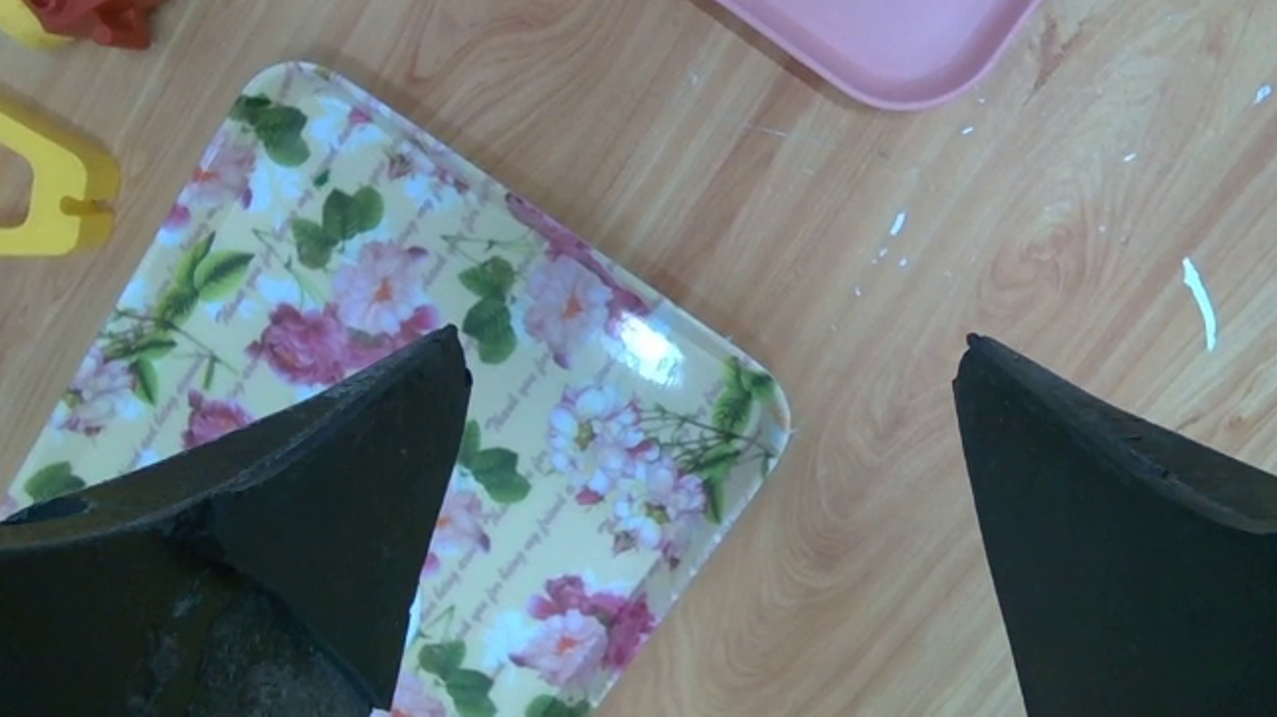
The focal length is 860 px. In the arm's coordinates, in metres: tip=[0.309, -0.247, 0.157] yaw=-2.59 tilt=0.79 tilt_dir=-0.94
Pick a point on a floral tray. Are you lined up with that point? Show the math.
Floral tray: at (343, 240)
Going straight down, the gripper lands at: (744, 257)
Offset right in the picture ~ -0.138 m
Offset up in the picture ~ 0.004 m
Picture right, in the arm's axes = (cos(yaw), sin(yaw)) = (cos(-2.59), sin(-2.59)) = (-0.852, -0.524)
Picture up, in the arm's axes = (-sin(yaw), cos(yaw)) = (0.524, -0.852)
Move = offset right * picture right + offset up * picture up = -0.138 * (-0.852, -0.524) + 0.004 * (0.524, -0.852) = (0.120, 0.069) m
New position = tip + move = (0.309, -0.247) + (0.120, 0.069) = (0.429, -0.178) m
Distance to move = sqrt(0.120**2 + 0.069**2) = 0.138 m
Lined up (within 0.02 m)? 0.138 >= 0.02, so no
